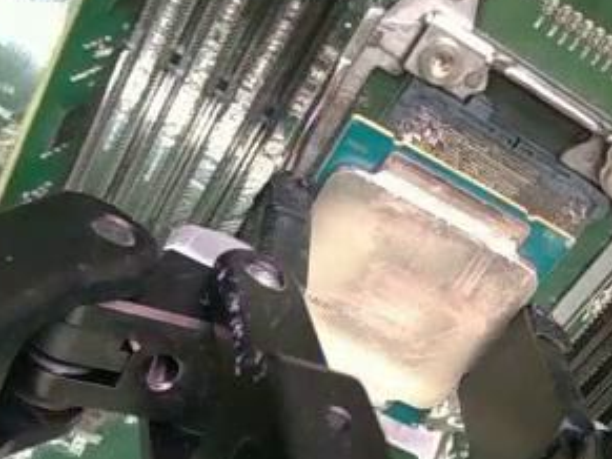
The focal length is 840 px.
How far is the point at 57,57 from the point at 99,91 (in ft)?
0.09

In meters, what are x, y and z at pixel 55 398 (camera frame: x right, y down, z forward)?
(-0.030, 0.020, 0.099)

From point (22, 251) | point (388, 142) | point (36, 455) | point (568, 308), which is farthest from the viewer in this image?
point (36, 455)

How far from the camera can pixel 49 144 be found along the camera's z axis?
159mm

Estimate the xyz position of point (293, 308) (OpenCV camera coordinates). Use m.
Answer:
(-0.002, 0.010, 0.108)

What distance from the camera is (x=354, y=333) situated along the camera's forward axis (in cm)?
15.2

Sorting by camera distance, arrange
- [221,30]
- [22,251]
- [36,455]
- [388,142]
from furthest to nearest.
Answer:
[36,455], [221,30], [388,142], [22,251]

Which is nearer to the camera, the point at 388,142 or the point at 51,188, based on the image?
the point at 388,142

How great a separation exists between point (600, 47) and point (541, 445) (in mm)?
83

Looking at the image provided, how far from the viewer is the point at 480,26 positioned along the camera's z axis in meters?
0.17

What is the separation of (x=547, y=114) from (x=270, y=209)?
0.07 m

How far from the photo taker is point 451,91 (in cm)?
17.0

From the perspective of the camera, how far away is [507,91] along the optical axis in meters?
0.17

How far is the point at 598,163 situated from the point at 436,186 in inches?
2.02

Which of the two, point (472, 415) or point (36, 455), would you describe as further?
point (36, 455)

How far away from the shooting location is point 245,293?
0.11m

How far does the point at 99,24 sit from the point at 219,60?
2.8 centimetres

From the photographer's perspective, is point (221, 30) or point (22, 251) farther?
point (221, 30)

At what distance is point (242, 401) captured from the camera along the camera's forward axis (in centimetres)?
9.2

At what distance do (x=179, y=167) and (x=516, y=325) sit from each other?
0.258ft

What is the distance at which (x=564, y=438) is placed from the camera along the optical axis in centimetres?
12.0

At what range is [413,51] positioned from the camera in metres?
0.16

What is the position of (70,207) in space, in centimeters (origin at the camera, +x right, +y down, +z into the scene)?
(-2.9, -0.3, 10.7)
